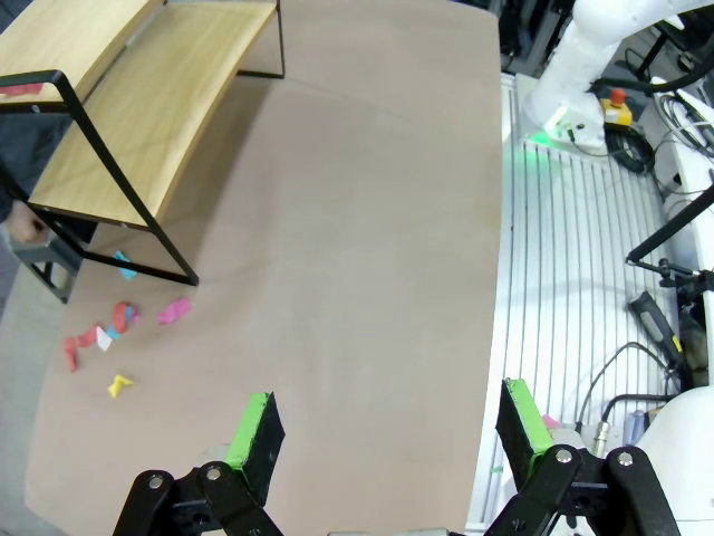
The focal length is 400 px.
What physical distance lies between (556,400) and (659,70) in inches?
136.98

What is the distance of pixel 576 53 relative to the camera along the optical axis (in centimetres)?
64.0

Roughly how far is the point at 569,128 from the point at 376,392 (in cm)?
73.1

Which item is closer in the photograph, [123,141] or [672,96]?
[123,141]

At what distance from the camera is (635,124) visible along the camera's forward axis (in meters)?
0.882

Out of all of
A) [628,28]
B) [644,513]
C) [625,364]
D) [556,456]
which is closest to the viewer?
[644,513]

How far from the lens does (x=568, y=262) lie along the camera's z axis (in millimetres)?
728

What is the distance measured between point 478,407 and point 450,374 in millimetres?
55

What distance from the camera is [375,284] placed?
0.526 meters

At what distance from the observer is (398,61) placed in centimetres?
69.3

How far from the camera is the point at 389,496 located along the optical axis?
0.429 meters

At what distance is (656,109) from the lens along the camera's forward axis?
82.3 centimetres

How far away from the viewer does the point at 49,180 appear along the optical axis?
0.368m

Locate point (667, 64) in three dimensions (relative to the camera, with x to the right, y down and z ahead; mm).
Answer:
(2804, -1945, 2579)

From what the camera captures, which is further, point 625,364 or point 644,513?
point 625,364

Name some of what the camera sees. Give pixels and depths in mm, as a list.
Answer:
- shelf (134, 102): 415 mm

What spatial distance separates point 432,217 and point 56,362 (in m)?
0.582

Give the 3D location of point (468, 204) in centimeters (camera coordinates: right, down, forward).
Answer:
(15.6, -10.5, 58.2)
